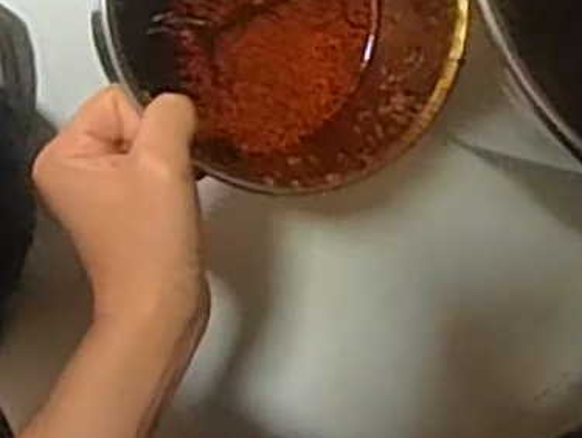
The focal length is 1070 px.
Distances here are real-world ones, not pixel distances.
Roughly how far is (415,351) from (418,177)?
124mm

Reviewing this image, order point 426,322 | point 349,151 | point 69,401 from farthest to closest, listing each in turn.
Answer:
point 426,322 → point 349,151 → point 69,401

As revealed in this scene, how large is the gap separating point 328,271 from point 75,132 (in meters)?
0.36

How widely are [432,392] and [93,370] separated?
42.2 centimetres

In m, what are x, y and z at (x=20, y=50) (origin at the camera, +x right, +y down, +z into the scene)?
(-0.172, -0.107, 0.670)

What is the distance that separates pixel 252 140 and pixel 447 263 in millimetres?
275

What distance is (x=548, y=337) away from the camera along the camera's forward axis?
78.0cm

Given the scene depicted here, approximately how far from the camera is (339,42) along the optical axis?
0.54 m

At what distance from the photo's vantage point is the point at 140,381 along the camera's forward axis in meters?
0.40

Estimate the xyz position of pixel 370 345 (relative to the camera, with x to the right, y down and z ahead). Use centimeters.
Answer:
(5.6, 8.9, 77.0)

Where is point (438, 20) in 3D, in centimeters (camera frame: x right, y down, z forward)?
(6.7, -9.0, 48.5)

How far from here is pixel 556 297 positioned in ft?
2.54

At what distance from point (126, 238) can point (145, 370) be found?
5.0 centimetres

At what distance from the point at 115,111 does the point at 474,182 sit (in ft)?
1.27

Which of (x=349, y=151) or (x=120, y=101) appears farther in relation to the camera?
(x=349, y=151)

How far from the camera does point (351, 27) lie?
1.766 ft

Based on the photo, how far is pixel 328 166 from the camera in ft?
1.57

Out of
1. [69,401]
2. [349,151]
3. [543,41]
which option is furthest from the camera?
[543,41]

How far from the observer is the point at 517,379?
0.78m

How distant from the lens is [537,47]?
2.294 ft

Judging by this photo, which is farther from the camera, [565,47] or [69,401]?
[565,47]

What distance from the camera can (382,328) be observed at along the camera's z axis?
2.528 feet
